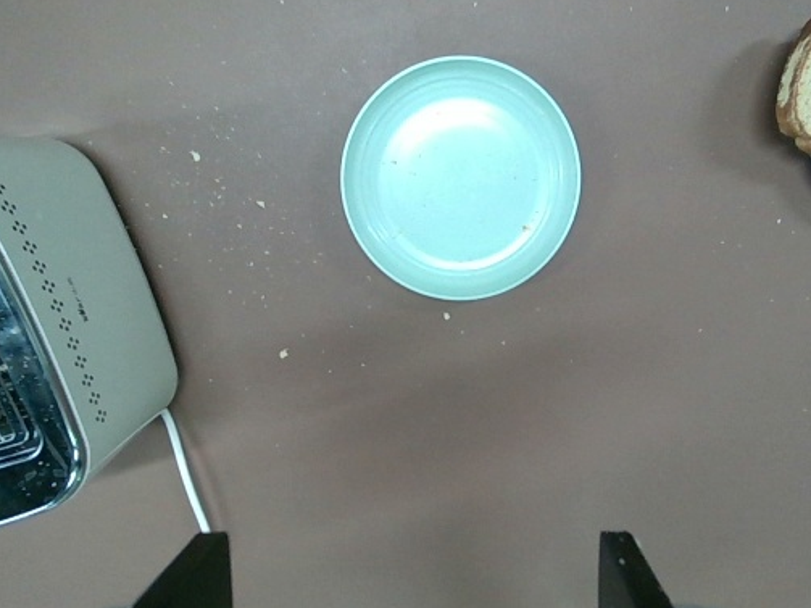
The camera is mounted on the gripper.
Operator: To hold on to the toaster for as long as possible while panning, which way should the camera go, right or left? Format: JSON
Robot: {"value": "left"}
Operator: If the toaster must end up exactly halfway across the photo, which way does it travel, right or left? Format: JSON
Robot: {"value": "right"}
